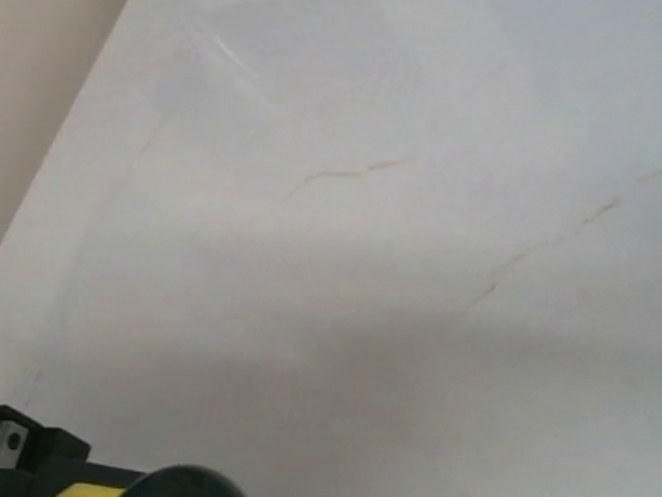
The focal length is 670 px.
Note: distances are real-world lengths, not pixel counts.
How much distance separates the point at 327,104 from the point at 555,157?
17.6cm

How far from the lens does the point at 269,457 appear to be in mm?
353

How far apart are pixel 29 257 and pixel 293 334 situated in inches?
14.31

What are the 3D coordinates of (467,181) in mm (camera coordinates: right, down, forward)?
(72, -35, 370)

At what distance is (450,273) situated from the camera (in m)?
0.348

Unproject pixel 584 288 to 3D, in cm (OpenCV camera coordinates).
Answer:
(11.0, 1.8, 30.5)

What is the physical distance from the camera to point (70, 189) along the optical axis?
0.640 metres

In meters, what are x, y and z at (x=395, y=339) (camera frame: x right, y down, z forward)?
(0.033, 0.047, 0.346)

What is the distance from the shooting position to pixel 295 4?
0.555 meters

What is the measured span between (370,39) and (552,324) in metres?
0.256

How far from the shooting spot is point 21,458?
221 mm

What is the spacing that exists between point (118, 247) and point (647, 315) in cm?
39.7

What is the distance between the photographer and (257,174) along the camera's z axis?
47.7cm

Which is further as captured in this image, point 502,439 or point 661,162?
point 661,162

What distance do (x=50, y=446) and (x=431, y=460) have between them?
16.7 cm

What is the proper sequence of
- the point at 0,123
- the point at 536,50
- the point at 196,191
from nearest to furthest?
the point at 536,50 < the point at 196,191 < the point at 0,123

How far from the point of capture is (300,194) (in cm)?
44.1

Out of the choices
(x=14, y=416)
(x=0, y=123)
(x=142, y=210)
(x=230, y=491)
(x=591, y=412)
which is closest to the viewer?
(x=230, y=491)

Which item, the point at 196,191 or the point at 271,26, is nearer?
the point at 196,191

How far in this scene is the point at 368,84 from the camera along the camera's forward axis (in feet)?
1.492

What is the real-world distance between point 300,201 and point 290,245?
0.032 metres

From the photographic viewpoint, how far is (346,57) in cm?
48.2

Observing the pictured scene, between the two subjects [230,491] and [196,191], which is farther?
[196,191]
